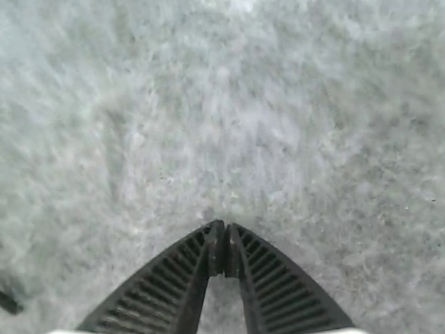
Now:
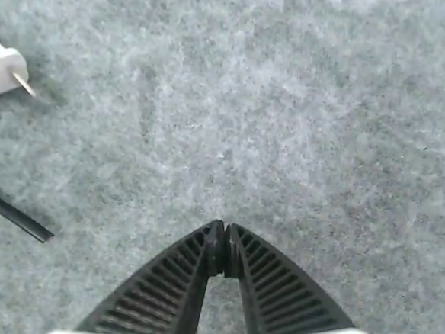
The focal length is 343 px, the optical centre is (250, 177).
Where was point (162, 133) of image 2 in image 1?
[134, 189]
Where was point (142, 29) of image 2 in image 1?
[108, 70]
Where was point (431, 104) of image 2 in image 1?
[443, 146]
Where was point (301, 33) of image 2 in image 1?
[296, 66]
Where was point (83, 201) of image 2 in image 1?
[46, 270]
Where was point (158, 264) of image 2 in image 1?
on the gripper
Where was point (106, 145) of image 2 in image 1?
[70, 205]
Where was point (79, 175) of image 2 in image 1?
[40, 240]
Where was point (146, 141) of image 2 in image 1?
[116, 200]
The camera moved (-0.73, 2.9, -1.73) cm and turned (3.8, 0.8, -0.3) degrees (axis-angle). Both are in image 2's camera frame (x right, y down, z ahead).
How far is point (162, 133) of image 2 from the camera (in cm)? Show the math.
Same point in image 1: (134, 189)
Lens distortion: small
Without the rotation = (134, 189) rotated by (-3.8, -0.8, 0.3) degrees = (128, 211)
Shift in y = 211 - 133 = 78 px
Pixels from centre = 211 - 177 = 34 px
Depth = (focal length * move down - pixels from centre * move ahead) / shift = (343 * 2.9 - 34 * (-1.73)) / 78 = (994.7 - (-58.82)) / 78 = 1053.52 / 78 = 13.5 cm
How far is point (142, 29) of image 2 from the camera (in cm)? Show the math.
Same point in image 1: (108, 70)
Lens distortion: small
Without the rotation = (108, 70) rotated by (-3.8, -0.8, 0.3) degrees = (106, 93)
Shift in y = 93 - 29 = 64 px
Pixels from centre = 93 - 177 = -84 px
Depth = (focal length * move down - pixels from centre * move ahead) / shift = (343 * 2.9 - (-84) * (-1.73)) / 64 = (994.7 - 145.32) / 64 = 849.38 / 64 = 13.3 cm
